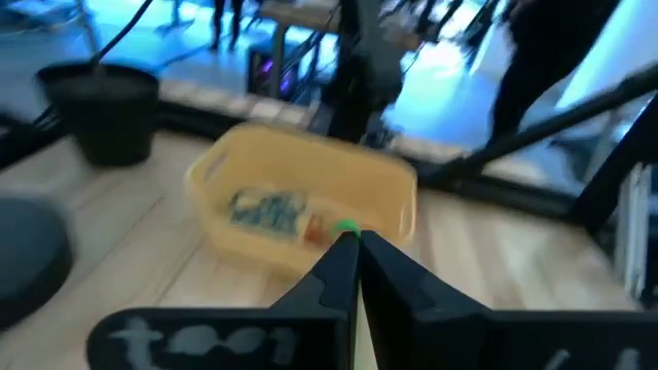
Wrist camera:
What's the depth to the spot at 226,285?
29.5 cm

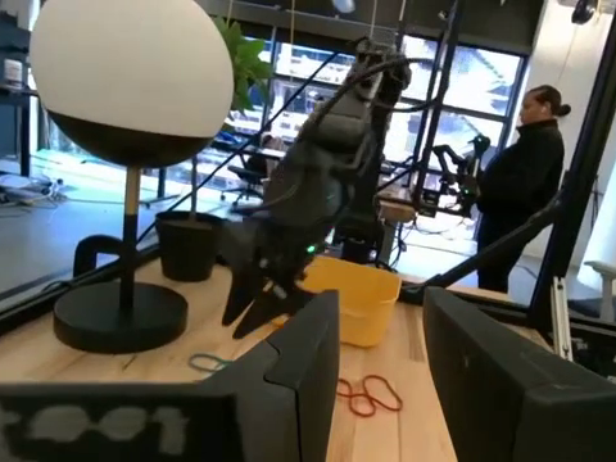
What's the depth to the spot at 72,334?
48.5 cm

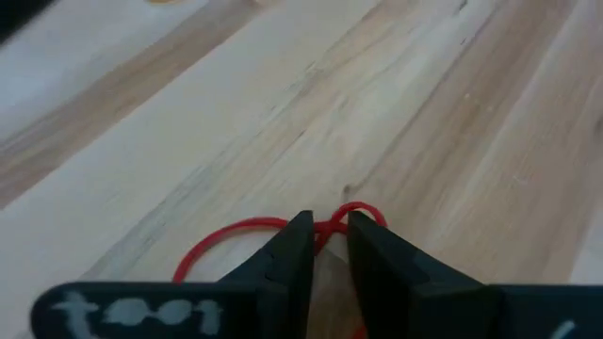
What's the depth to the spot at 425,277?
6.2 cm

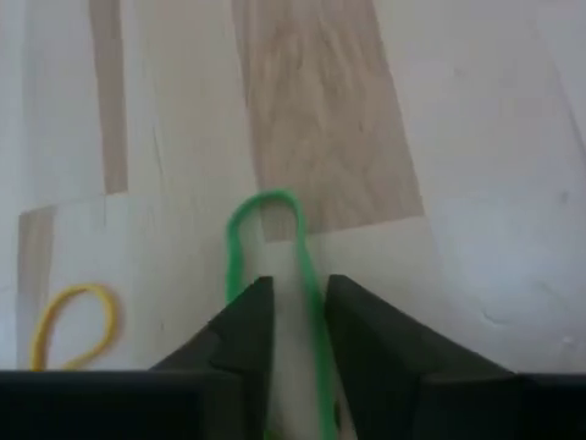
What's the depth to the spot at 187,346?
6.5 cm

